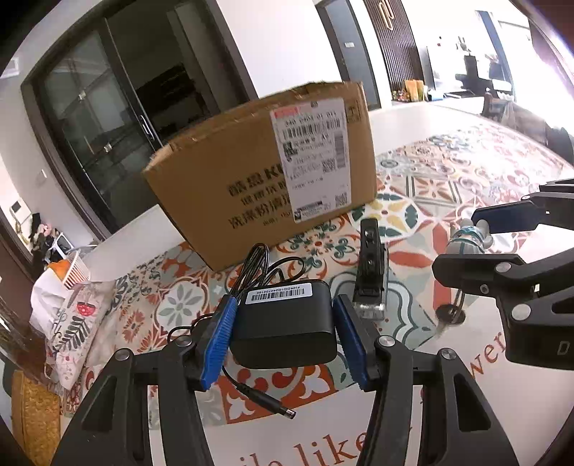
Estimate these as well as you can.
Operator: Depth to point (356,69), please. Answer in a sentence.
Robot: The estimated depth of point (356,69) from the camera is 265.6 cm.
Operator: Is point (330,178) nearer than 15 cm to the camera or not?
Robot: no
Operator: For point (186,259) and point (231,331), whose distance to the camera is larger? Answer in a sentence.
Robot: Comparing point (186,259) with point (231,331), the object at greater depth is point (186,259).
